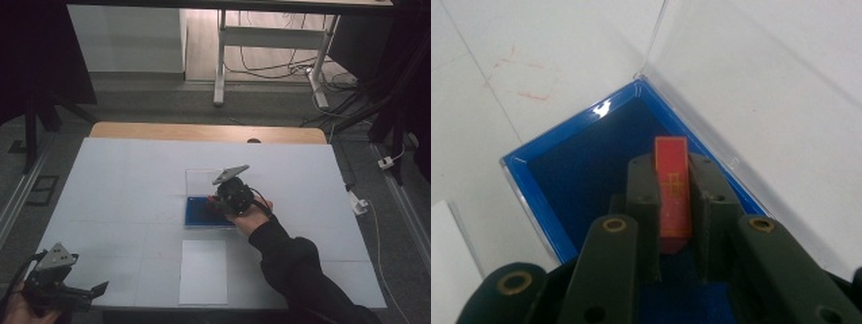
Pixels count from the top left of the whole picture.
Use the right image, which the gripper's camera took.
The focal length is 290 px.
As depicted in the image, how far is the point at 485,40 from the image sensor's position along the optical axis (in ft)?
0.633

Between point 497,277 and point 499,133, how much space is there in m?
0.124

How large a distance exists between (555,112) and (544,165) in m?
0.043

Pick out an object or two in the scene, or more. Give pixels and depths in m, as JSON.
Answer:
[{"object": "blue-lined case", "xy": [561, 176], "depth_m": 0.135}]

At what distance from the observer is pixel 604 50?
18.8cm

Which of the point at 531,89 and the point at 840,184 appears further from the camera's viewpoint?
the point at 531,89

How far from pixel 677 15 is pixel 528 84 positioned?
11.0 cm

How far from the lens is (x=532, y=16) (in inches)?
7.91

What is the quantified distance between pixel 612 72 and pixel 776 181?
4.46 inches

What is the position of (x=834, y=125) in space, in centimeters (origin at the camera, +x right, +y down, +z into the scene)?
(10.4, -2.0, 16.2)

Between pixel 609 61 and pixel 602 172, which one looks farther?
pixel 609 61

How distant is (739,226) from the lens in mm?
71

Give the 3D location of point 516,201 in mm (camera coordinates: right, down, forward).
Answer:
(-66, 20, 146)

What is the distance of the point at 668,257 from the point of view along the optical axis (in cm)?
10.8

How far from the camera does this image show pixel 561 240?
0.123 meters

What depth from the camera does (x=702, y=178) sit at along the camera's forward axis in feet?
0.290

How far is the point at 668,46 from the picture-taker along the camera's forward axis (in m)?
0.188

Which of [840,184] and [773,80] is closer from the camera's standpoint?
[840,184]
